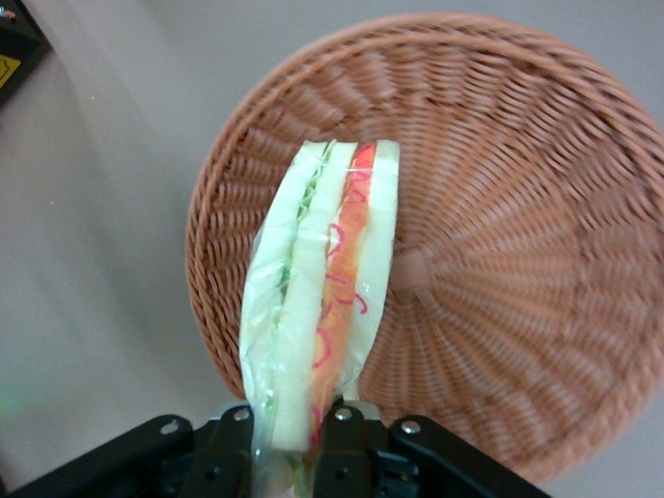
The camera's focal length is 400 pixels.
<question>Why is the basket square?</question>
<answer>The basket is actually round, not square.</answer>
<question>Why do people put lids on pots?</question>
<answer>A lid traps heat and steam, so food cooks faster.</answer>
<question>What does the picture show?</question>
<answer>A black gripper holds a plastic-wrapped sandwich over a round woven basket on a pale grey surface.</answer>
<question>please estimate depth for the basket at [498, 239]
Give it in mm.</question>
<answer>263 millimetres</answer>
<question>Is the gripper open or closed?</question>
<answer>Closed on an object</answer>
